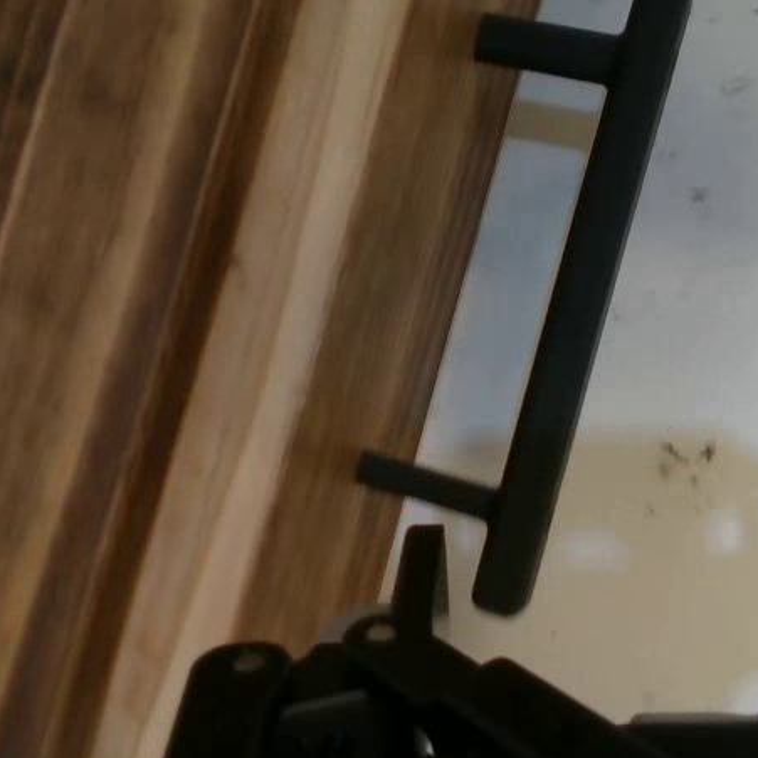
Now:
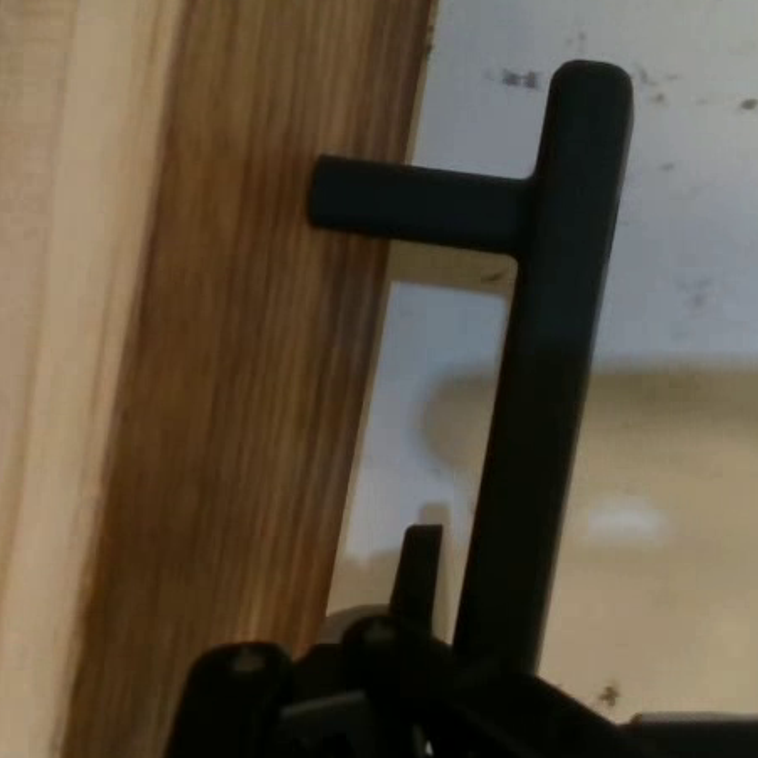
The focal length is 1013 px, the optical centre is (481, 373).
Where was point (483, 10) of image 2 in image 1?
out of view
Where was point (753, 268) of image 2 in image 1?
out of view
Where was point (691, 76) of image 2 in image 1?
out of view
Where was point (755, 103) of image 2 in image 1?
out of view
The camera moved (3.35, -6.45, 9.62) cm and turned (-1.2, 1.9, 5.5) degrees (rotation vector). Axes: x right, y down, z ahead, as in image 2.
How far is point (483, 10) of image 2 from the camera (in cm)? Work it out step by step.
Match in image 1: out of view, so can't triangulate
Depth ≈ 25.4 cm
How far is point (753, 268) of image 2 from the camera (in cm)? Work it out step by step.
Match in image 1: out of view, so can't triangulate
Depth ≈ 23.5 cm
